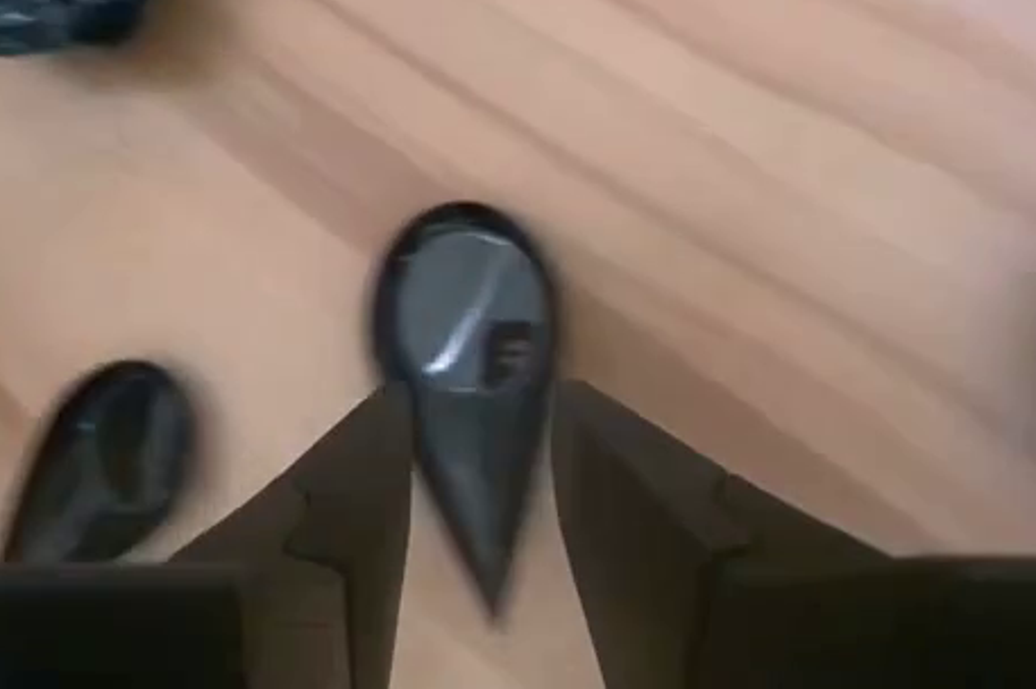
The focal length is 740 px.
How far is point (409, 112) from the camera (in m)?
0.198
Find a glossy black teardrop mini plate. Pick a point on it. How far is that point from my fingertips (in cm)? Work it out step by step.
Where the fingertips would meet: pixel (488, 412), depth: about 10.9 cm
Glossy black teardrop mini plate: pixel (463, 304), depth: about 18.1 cm
Forward = object depth - fingertip depth = 18.1 - 10.9 = 7.2 cm
Right of the fingertips: about 0.1 cm
Down from the fingertips: about -1.4 cm
Total distance = sqrt(forward^2 + right^2 + down^2) = sqrt(7.2^2 + 0.1^2 + (-1.4)^2) = 7.3 cm
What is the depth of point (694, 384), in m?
0.174
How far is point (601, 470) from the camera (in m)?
0.083
